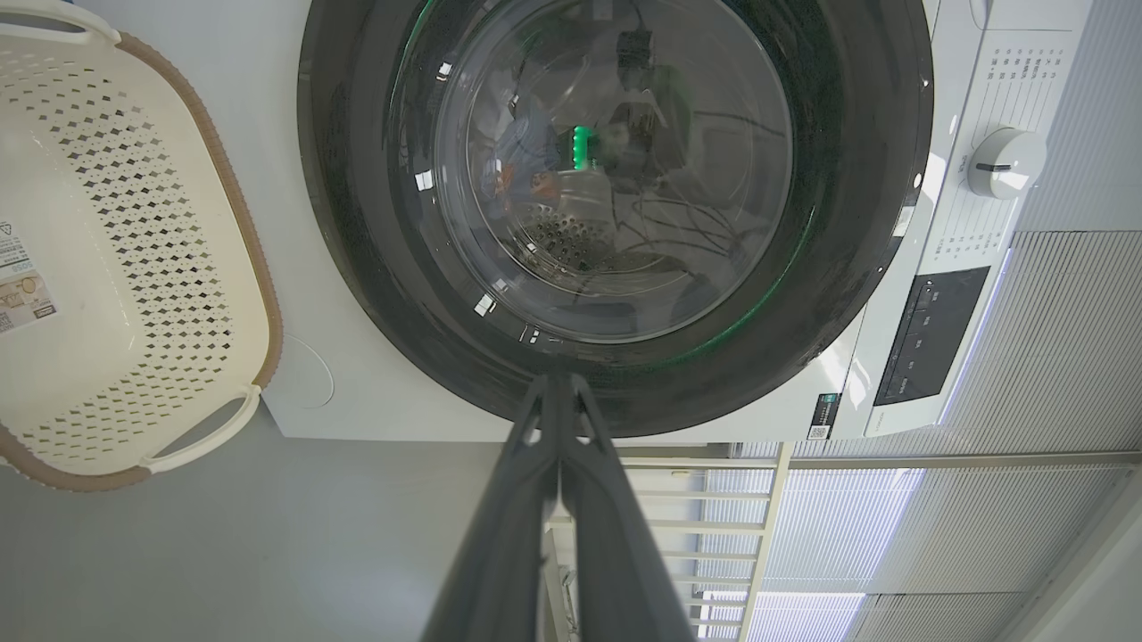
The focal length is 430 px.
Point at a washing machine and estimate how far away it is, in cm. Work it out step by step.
Pixel: (707, 181)
Opposite edges: (258, 222), (1014, 222)
Apparent span = 1014 - 258 = 756 px
Real span ~ 63.2 cm
Depth = focal length * real span / apparent span = 430 * 63.2 / 756 = 35.9 cm
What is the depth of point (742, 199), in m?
0.348
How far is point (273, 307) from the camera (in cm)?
39.4
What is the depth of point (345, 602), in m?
0.644
